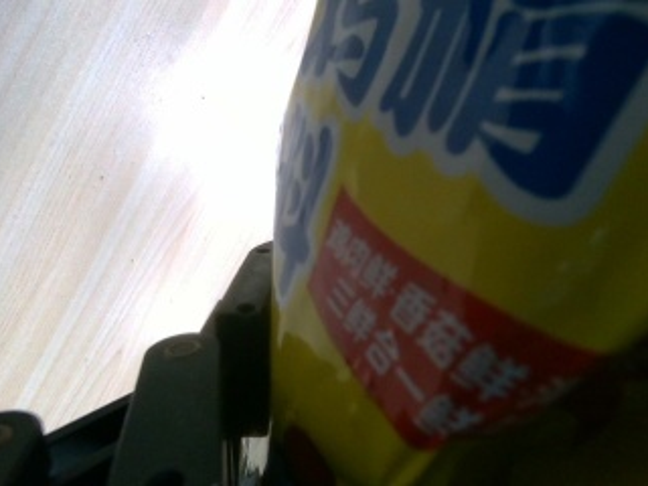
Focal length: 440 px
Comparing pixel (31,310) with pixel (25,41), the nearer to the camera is pixel (25,41).
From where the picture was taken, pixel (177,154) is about 19 centimeters away.
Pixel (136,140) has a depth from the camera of 18 centimeters.
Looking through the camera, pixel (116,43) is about 17 centimeters away.
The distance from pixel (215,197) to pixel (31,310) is 9 centimeters.
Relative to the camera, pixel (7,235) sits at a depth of 19 centimeters.
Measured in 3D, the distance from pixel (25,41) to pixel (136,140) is 5 centimeters.
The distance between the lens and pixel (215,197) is 20 centimeters.
